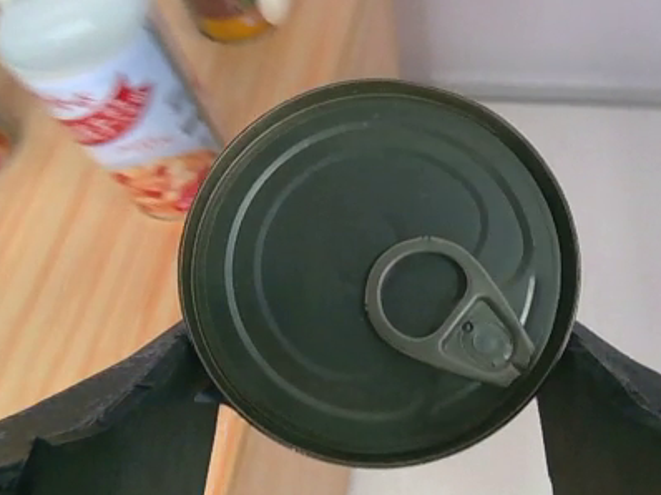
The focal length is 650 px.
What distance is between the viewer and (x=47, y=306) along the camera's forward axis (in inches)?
13.94

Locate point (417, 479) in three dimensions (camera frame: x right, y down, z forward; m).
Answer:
(0.079, 0.208, 0.577)

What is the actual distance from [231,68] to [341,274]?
31.5 cm

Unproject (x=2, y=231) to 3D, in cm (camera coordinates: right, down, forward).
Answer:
(-18.5, -0.9, 38.3)

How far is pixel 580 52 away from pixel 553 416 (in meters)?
0.645

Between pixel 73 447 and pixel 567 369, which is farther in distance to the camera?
pixel 567 369

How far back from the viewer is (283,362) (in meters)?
0.120

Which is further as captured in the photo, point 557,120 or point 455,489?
point 557,120

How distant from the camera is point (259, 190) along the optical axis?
0.427ft

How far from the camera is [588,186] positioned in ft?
2.199

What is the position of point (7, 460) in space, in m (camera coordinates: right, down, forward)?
(-0.033, 0.022, 0.069)

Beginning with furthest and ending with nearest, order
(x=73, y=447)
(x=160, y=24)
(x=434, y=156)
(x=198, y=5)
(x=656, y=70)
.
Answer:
(x=656, y=70) > (x=198, y=5) > (x=160, y=24) > (x=434, y=156) > (x=73, y=447)

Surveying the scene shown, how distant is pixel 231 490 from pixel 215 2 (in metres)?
0.269

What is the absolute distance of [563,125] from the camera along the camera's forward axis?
27.84 inches

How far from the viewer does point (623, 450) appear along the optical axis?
91 millimetres

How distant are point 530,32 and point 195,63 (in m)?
0.403

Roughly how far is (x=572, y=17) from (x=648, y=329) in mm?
322

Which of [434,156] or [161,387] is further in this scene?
[434,156]

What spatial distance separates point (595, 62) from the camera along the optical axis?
68.9 centimetres

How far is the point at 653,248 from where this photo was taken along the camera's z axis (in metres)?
0.630

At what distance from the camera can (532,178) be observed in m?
0.127

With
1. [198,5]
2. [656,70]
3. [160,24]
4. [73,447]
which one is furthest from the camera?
[656,70]
